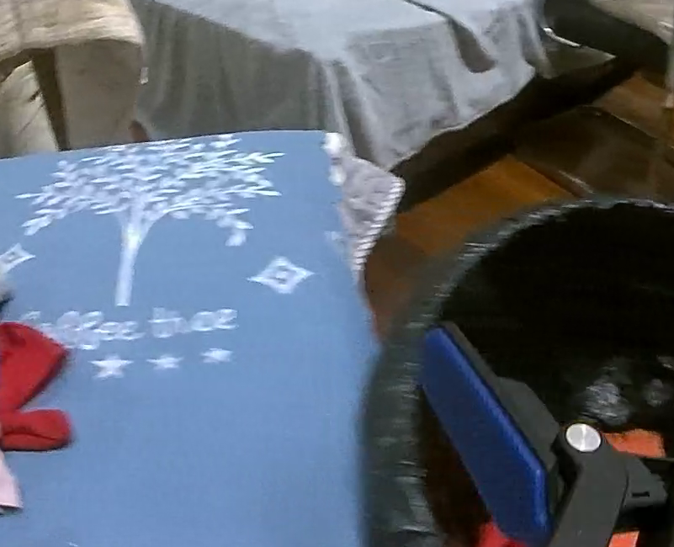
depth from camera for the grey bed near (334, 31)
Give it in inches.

About 32.1 inches

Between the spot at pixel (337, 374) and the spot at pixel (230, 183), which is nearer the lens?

The spot at pixel (337, 374)

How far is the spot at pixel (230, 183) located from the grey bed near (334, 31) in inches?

About 22.1 inches

